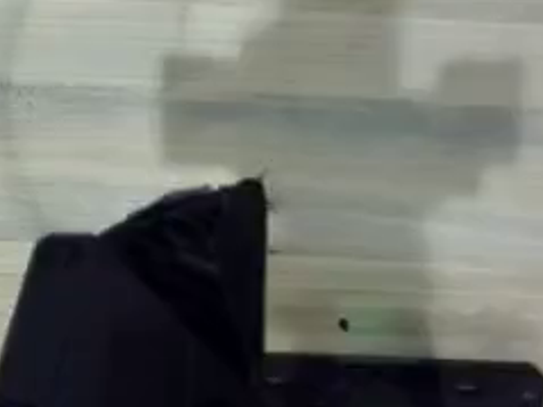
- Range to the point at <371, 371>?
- It's 19.2 inches away.
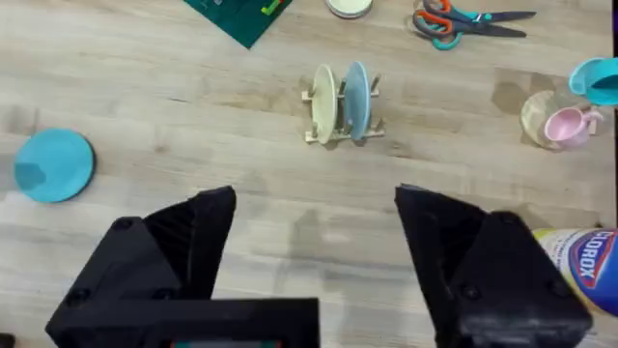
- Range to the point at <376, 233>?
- It's 21.7 inches away.
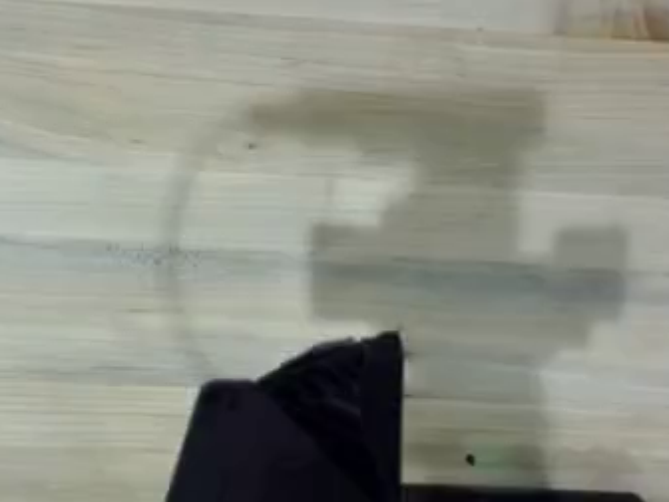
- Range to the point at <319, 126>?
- It's 17.6 inches away.
